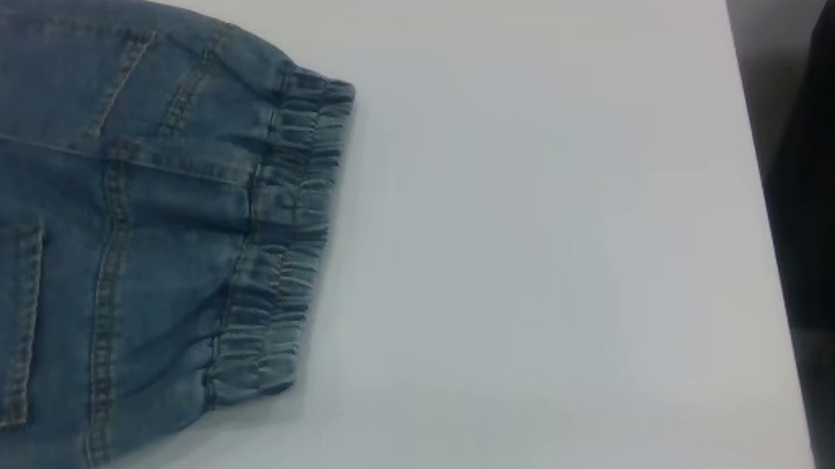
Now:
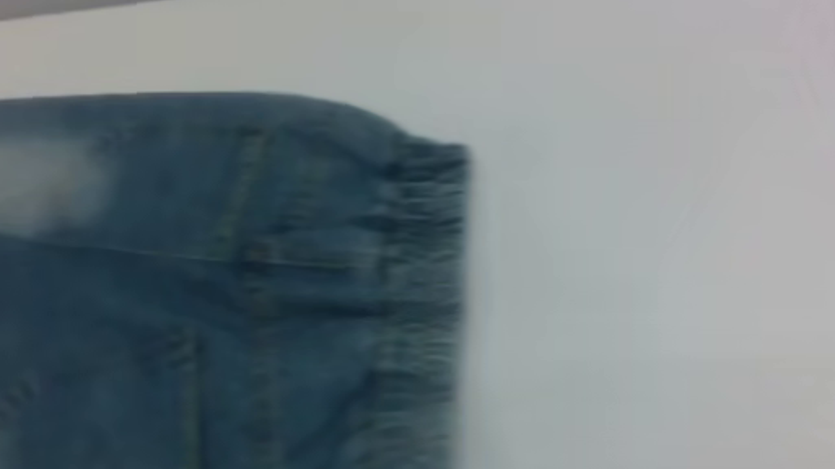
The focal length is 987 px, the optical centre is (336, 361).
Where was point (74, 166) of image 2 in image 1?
out of view
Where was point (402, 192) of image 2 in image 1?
[282, 119]
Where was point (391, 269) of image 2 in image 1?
[261, 189]
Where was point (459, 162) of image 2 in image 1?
[343, 98]
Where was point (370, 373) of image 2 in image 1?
[225, 286]
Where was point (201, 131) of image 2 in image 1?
[81, 29]
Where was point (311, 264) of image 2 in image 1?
[179, 173]
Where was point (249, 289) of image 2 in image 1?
[110, 188]
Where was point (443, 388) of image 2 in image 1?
[298, 309]
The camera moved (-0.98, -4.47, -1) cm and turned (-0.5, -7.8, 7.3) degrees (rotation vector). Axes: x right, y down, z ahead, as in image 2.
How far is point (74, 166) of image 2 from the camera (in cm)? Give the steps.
In image 1: out of view, so can't triangulate
Depth by eye ≈ 63.8 cm
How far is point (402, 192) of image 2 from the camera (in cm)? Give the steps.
In image 1: (282, 119)
Lens distortion: small
Corrected for the turn = (282, 119) rotated by (0.5, 7.8, -7.3) degrees = (385, 110)
Shift in y = 110 − 192 = -82 px
Pixels from centre = 110 − 361 = -251 px
Depth = (focal length × move down − pixels from centre × move ahead) ÷ shift = (987 × (-4.47) − (-251) × (-1)) ÷ (-82) = (-4411.89 − 251) ÷ (-82) = -4662.89 ÷ (-82) = 56.9 cm
